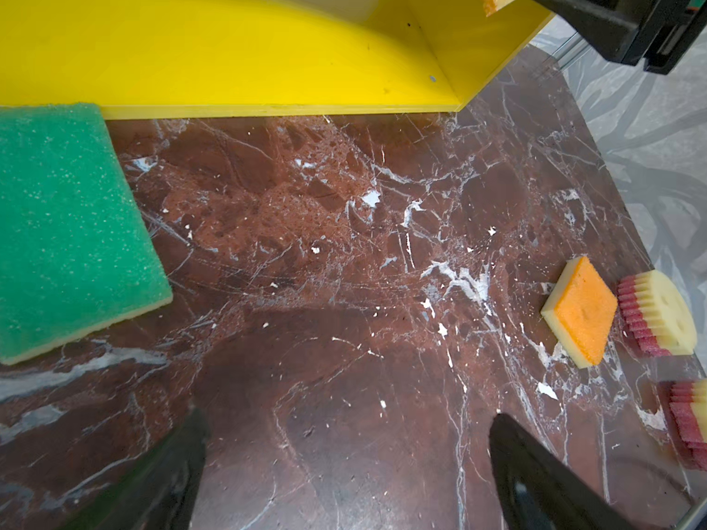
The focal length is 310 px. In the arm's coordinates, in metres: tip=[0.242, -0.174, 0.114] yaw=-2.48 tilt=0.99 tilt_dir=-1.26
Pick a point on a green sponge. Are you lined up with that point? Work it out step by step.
Green sponge: pixel (42, 228)
Spot straight below the gripper: (256, 425)
Offset right in the picture ≈ -0.116 m
Offset up in the picture ≈ 0.083 m
Picture right, in the arm's axes = (cos(yaw), sin(yaw)) = (cos(-2.48), sin(-2.48)) = (-0.789, -0.614)
Picture up, in the arm's axes = (-sin(yaw), cos(yaw)) = (0.614, -0.789)
Move = offset right · picture right + offset up · picture up = -0.116 · (-0.789, -0.614) + 0.083 · (0.614, -0.789) = (0.142, 0.006) m
New position = tip + move = (0.242, -0.174) + (0.142, 0.006) = (0.384, -0.168) m
Length of the move = √(0.142² + 0.006²) = 0.142 m
Lined up (within 0.02 m)? 0.142 ≥ 0.02, so no
